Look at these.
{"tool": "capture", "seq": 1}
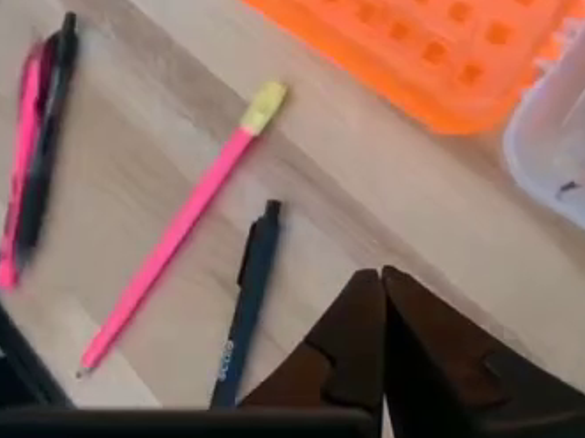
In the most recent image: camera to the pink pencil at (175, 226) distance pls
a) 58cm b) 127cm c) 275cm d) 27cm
d)
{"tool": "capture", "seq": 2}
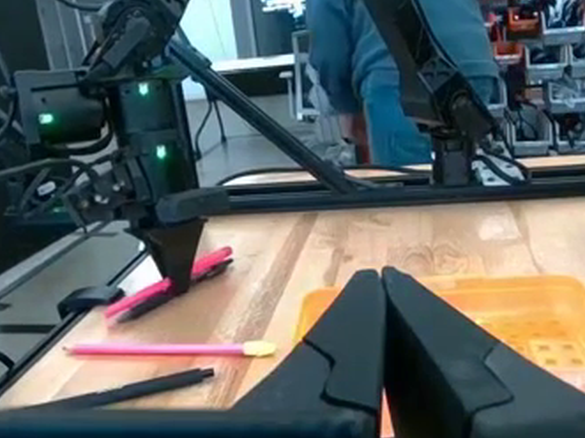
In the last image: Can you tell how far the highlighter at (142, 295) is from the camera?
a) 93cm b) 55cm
b)
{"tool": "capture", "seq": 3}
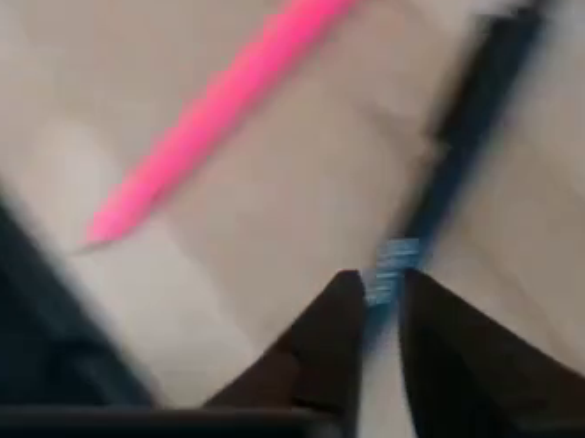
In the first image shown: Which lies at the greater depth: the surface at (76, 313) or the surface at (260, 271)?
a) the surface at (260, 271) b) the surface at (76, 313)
b)
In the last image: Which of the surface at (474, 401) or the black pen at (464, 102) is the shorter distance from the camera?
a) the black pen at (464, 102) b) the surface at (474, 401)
b)
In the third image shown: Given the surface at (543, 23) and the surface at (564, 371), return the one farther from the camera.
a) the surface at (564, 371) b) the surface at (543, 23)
b)
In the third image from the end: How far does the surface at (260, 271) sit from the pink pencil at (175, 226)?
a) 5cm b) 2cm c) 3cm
a)
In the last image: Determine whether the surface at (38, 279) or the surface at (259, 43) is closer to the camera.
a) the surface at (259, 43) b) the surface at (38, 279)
a)
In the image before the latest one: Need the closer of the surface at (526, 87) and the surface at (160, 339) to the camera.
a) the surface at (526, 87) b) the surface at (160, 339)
b)
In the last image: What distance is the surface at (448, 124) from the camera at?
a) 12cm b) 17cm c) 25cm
a)
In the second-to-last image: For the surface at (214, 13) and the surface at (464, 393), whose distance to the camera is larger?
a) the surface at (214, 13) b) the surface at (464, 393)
a)
